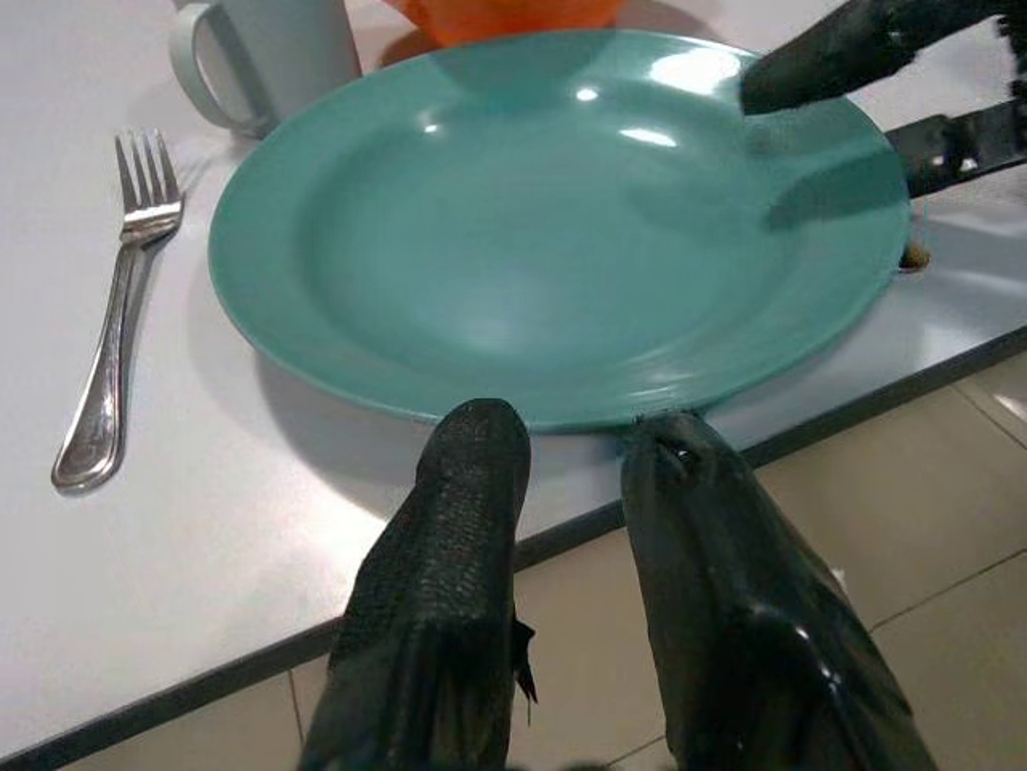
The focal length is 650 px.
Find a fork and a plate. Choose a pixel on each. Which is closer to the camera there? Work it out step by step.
Fork: at (90, 453), depth ~ 19.1 cm
Plate: at (551, 224), depth ~ 23.6 cm
Compare the depths: 19.1 < 23.6
Closer to the camera: fork
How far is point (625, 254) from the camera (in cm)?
22.2
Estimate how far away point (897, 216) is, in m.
0.178
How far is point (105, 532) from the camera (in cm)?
17.6
